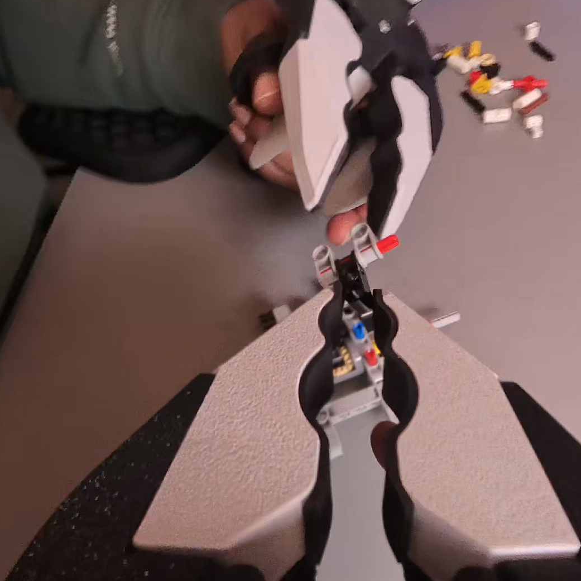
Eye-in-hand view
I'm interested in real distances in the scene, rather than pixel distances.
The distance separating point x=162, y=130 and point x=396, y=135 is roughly 204 millimeters.
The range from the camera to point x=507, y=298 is 231 millimeters.
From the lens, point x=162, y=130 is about 342 millimeters away.
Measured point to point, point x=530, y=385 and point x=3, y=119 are 352 millimeters apart.
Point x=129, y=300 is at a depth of 291 millimeters.
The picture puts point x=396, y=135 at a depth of 191 millimeters.
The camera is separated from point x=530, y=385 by 203 millimeters.
